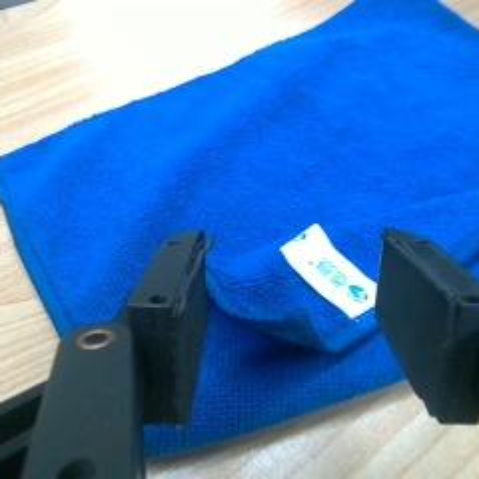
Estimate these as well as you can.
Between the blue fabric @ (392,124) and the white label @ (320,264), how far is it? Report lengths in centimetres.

approx 9.8 centimetres

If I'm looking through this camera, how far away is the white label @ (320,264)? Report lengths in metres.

Maybe 0.169 metres.

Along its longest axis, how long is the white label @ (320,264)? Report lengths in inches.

Roughly 1.6 inches at its longest.

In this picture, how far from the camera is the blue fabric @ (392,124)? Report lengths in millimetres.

About 221 millimetres from the camera.

